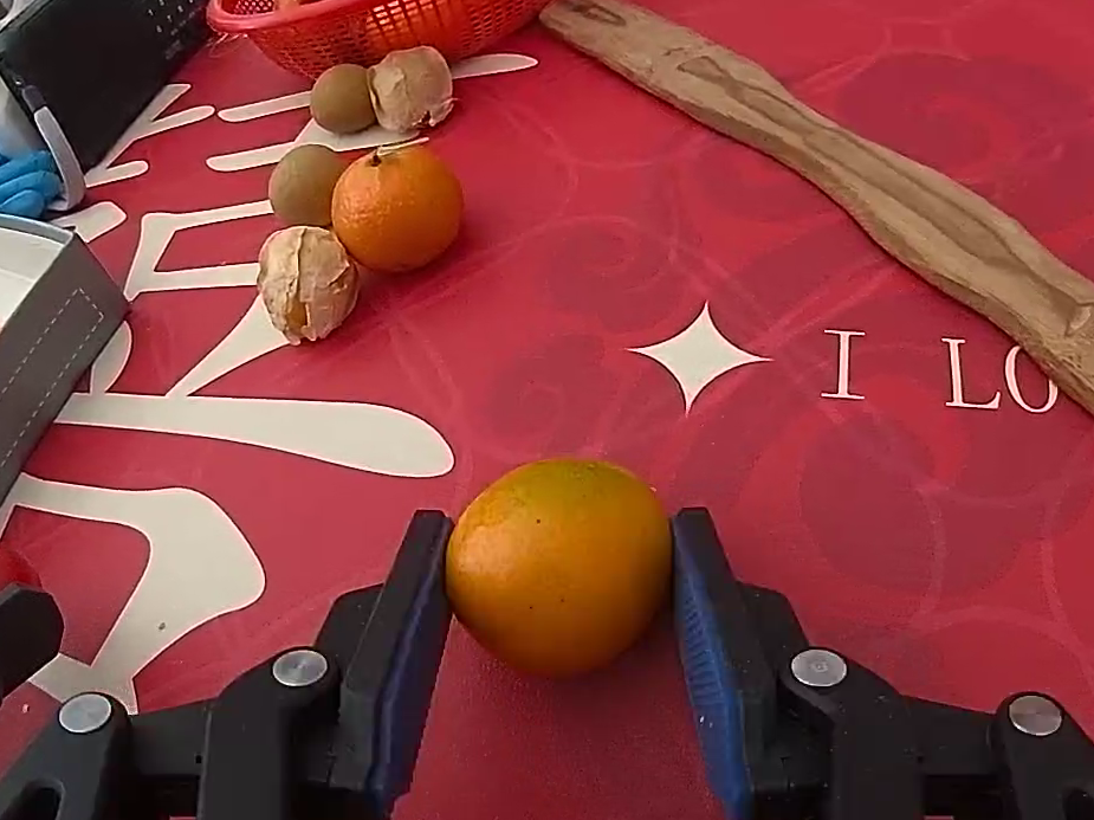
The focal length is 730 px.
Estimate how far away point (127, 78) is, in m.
0.31
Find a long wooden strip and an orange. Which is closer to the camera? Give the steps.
Long wooden strip: pixel (970, 251), depth ~ 14.8 cm
Orange: pixel (563, 549), depth ~ 10.1 cm
Compare the depths: 10.1 < 14.8
Answer: orange
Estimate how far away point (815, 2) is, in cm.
24.7
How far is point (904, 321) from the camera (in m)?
0.15
